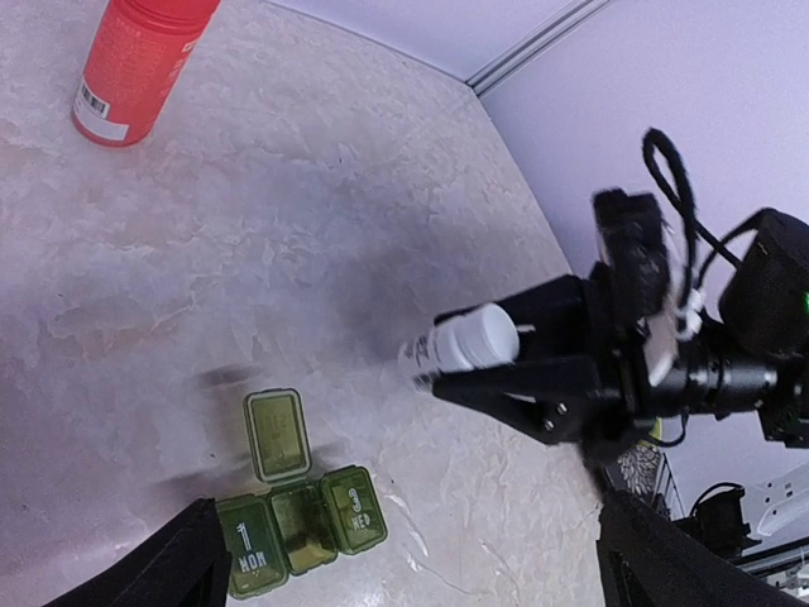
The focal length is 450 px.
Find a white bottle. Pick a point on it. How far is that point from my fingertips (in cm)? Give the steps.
Where the fingertips would meet: pixel (411, 525), depth: about 9.4 cm
White bottle: pixel (465, 342), depth: about 21.0 cm
Ahead = object depth - fingertip depth = 21.0 - 9.4 = 11.6 cm
Right of the fingertips: about 2.7 cm
Down from the fingertips: about -3.3 cm
Straight-line distance = sqrt(ahead^2 + right^2 + down^2) = sqrt(11.6^2 + 2.7^2 + (-3.3)^2) = 12.4 cm
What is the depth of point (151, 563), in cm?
6.4
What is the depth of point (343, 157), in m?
0.349
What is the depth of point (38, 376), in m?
0.138
